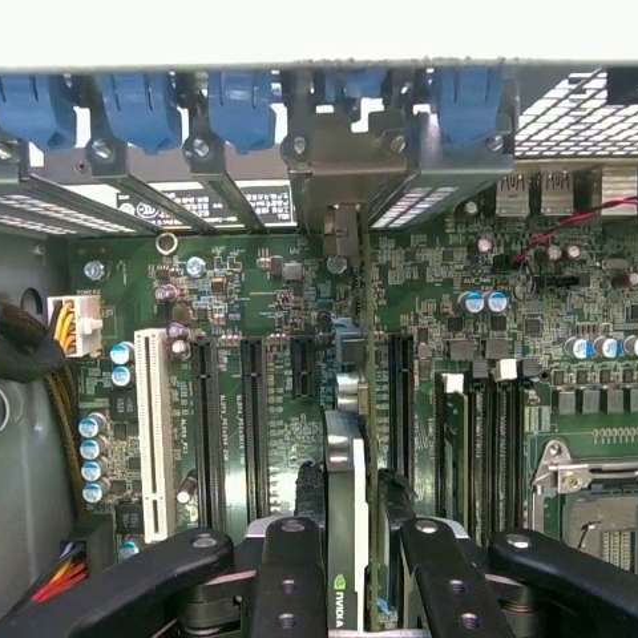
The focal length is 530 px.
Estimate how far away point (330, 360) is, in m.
0.22
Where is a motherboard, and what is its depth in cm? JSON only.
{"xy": [233, 287], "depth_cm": 21.7}
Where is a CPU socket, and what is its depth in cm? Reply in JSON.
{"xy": [625, 512], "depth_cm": 22.6}
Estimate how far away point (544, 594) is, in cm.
9.3
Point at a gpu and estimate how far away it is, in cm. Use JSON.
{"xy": [346, 512], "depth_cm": 14.7}
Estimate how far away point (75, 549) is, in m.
0.20
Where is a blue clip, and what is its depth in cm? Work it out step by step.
Position in the image: (140, 106)
Opposite edges: (108, 118), (175, 102)
Size in the image = sqrt((175 - 108)**2 + (118 - 102)**2) = 69 px
Real size ~ 1.2 cm
Depth = focal length * real size / size in the image = 530 * 1.2 / 69 = 9.2 cm
